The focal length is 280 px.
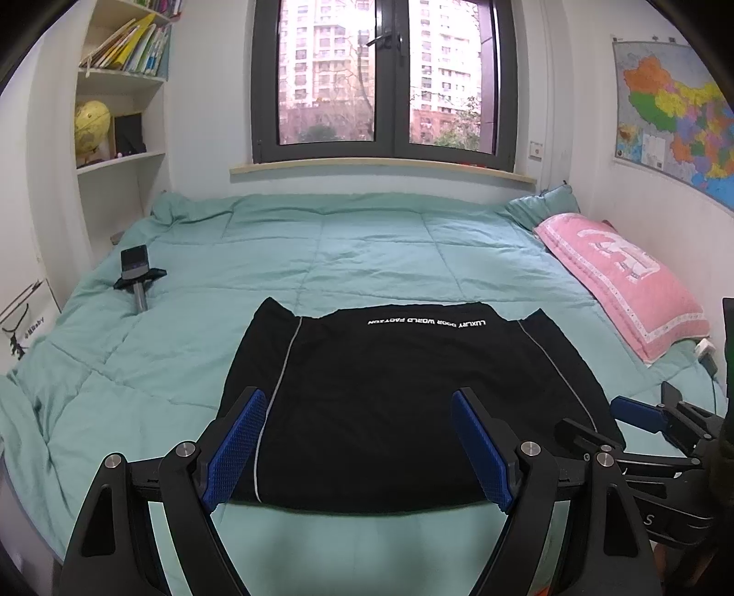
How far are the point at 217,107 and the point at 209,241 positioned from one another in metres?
0.599

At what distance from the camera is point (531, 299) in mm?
591

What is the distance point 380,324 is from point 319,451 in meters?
0.189

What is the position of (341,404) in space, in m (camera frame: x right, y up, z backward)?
(-0.023, -0.094, -0.278)

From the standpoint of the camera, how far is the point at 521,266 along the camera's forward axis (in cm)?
73.3

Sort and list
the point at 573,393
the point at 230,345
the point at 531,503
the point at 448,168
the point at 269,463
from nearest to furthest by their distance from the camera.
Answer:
the point at 531,503
the point at 269,463
the point at 573,393
the point at 230,345
the point at 448,168

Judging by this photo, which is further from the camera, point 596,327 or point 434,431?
point 596,327

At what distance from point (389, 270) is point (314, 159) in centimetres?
61.5

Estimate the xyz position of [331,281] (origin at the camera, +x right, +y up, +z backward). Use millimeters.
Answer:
(-72, 69, -628)

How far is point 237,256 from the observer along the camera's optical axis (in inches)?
28.65

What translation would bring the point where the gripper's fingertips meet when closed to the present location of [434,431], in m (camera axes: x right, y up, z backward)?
(0.068, -0.078, -0.118)

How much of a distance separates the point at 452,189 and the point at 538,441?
1071mm

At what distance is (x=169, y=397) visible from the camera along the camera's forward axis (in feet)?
1.088

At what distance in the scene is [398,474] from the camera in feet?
0.719

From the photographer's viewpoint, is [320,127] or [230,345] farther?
[320,127]

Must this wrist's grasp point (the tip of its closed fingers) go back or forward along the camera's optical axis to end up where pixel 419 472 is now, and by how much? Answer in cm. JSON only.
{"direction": "forward", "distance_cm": 9.1}

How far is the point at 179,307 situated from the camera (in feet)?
1.729

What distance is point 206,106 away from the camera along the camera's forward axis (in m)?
0.795

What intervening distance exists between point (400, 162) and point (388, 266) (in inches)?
21.90

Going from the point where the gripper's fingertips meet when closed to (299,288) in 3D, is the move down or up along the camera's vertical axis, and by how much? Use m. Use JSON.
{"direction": "up", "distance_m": 0.088}

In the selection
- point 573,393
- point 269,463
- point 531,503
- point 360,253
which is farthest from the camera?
point 360,253

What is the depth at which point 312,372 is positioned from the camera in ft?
1.073

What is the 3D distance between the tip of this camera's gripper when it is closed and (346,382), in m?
0.182

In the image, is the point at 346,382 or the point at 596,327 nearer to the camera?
the point at 346,382

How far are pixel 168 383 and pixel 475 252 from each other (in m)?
0.839

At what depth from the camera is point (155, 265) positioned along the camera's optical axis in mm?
683

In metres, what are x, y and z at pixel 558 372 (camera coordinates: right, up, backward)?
(0.274, -0.085, -0.323)
